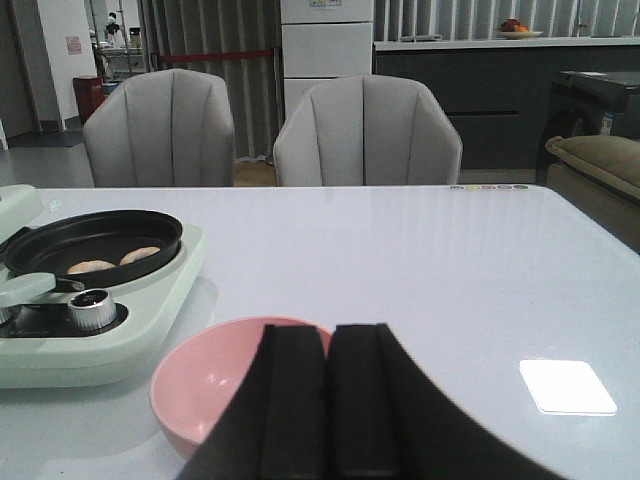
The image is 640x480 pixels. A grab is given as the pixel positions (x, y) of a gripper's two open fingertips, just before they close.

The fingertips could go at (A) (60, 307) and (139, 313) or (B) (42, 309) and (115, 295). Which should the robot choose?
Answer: A

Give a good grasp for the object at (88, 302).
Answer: [[54, 325], [130, 306]]

